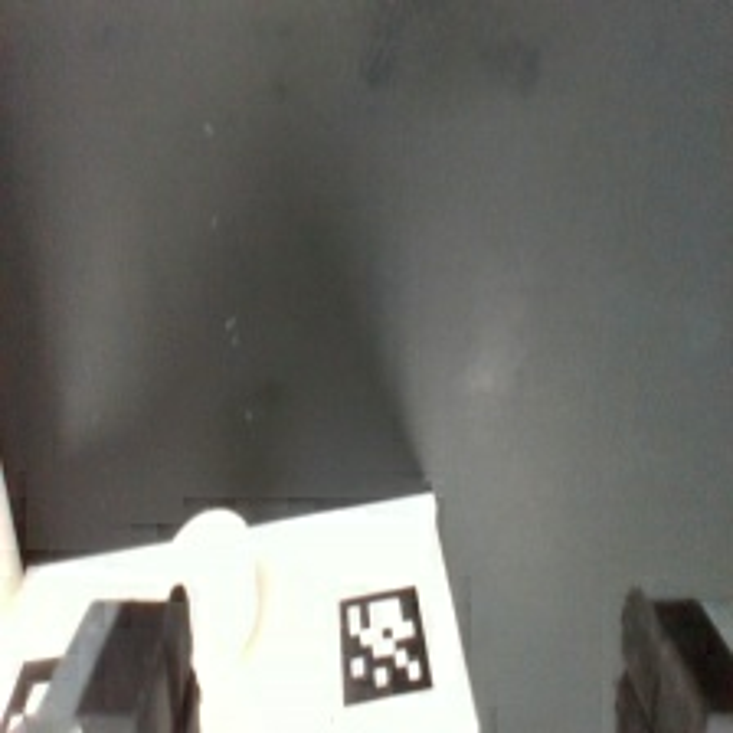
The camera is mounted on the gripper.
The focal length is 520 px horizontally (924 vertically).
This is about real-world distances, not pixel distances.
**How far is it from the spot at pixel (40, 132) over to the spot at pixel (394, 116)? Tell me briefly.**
About 8.0 centimeters, straight-line.

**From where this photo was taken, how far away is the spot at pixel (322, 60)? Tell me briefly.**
About 11.9 centimeters.

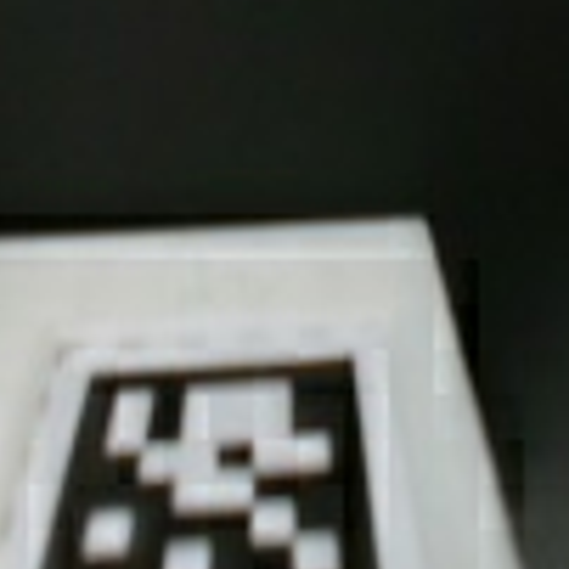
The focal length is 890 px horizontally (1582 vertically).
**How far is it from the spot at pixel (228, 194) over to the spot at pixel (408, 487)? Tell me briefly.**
About 3.1 centimeters, straight-line.

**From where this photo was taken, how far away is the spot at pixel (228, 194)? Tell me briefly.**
About 8.4 centimeters.

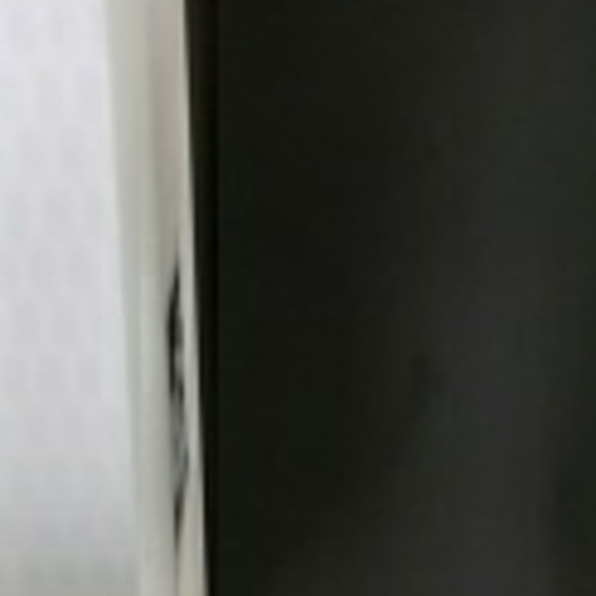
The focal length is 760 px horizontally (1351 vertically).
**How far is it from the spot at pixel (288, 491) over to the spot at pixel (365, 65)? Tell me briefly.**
About 4.6 centimeters, straight-line.

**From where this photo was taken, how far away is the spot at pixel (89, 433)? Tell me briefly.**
About 13.8 centimeters.

